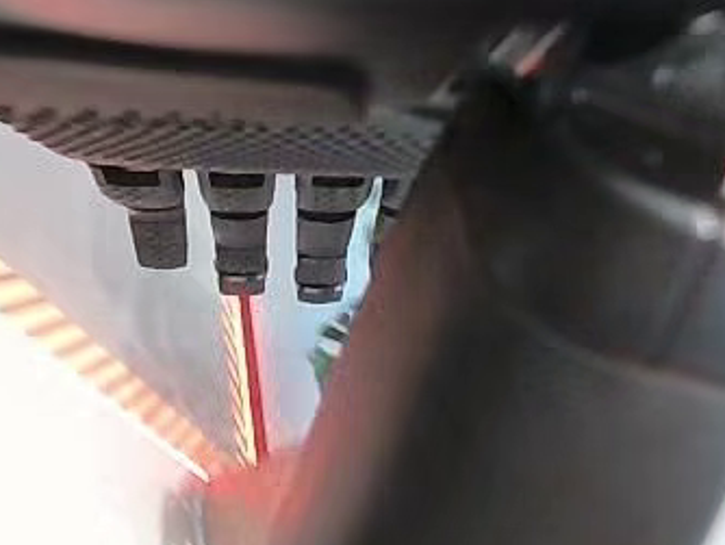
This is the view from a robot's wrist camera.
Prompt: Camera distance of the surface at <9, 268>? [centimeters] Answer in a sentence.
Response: The distance from the camera to the surface at <9, 268> is 95.1 cm.

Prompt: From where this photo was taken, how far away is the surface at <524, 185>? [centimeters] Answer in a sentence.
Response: Along the camera's viewing axis, the surface at <524, 185> is 5.7 cm out.

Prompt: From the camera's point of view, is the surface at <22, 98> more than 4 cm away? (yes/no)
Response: yes

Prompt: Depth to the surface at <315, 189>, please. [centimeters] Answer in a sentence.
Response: The distance from the camera to the surface at <315, 189> is 14.5 cm.

